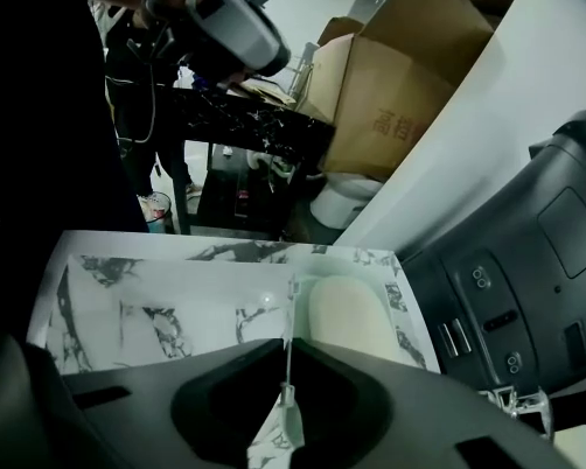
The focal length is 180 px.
**Question:** What's the distance from my viewpoint to pixel <368, 358>?
**Answer:** ~7.3 centimeters

**Question:** depth check: pixel <313, 200> vs pixel <280, 320>, which is farther
**Answer:** Pixel <313, 200>

**Question:** Camera distance of pixel <419, 121>?
**Answer:** ~51.0 centimeters

**Question:** Find the depth of pixel <245, 162>.
**Answer:** ~109.3 centimeters

**Question:** Can you tell me whether pixel <243, 207> or pixel <383, 107> is closer to the camera?
**Answer:** Pixel <383, 107>

